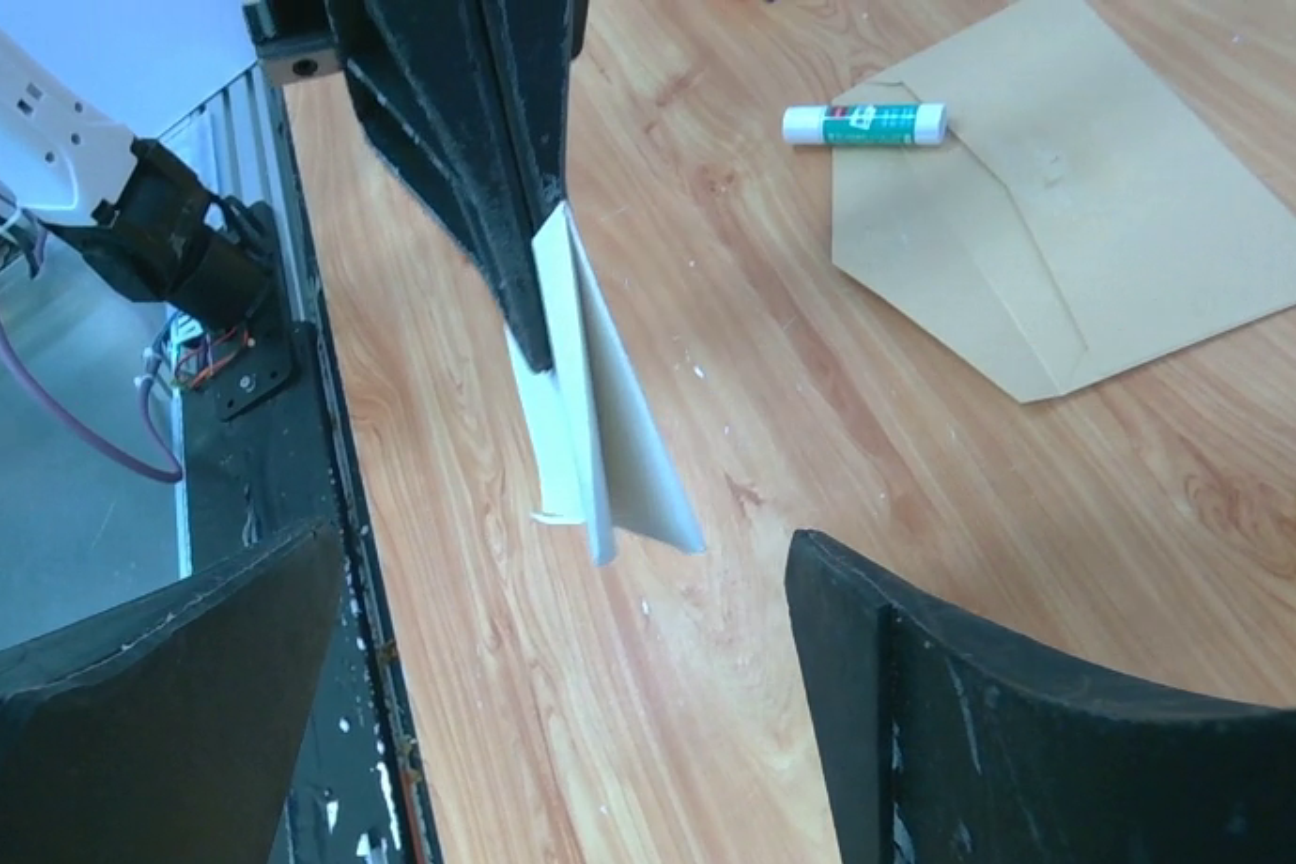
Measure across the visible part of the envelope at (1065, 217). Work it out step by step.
True size ≈ 15.5 cm
Opposite edges: (942, 339), (1182, 104)
Size in pixels = √((1182 - 942)² + (339 - 104)²) = 336 px
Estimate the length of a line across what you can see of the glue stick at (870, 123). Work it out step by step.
True size ≈ 8.4 cm
Opposite edges: (782, 123), (945, 123)
Size in pixels = 945 - 782 = 163 px
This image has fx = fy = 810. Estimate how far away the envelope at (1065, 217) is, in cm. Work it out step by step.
Depth = focal length · true size / size in pixels = 810 · 15.5 / 336 = 37.4 cm
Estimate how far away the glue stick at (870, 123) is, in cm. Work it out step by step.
Depth = focal length · true size / size in pixels = 810 · 8.4 / 163 = 41.7 cm
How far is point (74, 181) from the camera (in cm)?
45.4
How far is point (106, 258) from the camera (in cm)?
50.2
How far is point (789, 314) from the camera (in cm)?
41.3
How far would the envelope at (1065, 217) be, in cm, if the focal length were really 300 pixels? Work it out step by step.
Depth = focal length · true size / size in pixels = 300 · 15.5 / 336 = 13.8 cm
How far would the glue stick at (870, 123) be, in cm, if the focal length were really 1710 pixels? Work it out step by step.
Depth = focal length · true size / size in pixels = 1710 · 8.4 / 163 = 88.1 cm
